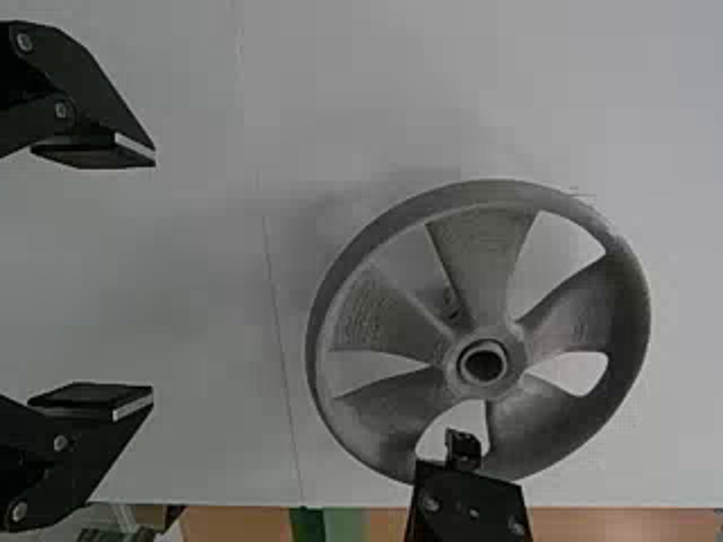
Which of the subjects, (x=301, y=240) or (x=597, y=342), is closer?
(x=597, y=342)

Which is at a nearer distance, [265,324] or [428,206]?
[428,206]

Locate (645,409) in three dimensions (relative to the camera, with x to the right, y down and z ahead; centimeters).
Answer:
(31.7, 15.5, 54.0)

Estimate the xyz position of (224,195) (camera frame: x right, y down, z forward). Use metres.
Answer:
(-0.130, -0.072, 0.466)

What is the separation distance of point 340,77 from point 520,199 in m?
0.191

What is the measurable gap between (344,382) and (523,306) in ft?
0.690

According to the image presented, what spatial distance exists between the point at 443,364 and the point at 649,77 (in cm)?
28.9

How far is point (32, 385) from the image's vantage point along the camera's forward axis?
0.585 m

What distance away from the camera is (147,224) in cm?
48.5

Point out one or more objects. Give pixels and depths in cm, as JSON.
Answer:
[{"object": "gray spoked wheel", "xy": [482, 254], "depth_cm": 36.4}]

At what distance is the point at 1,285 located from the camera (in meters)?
0.527

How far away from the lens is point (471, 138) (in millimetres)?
429

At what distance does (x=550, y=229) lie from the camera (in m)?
0.460

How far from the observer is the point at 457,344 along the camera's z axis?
1.263 ft

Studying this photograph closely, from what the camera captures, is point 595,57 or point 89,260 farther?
point 89,260

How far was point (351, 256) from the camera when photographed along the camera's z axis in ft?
1.187

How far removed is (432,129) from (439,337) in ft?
0.595

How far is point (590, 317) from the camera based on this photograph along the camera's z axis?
41.5cm
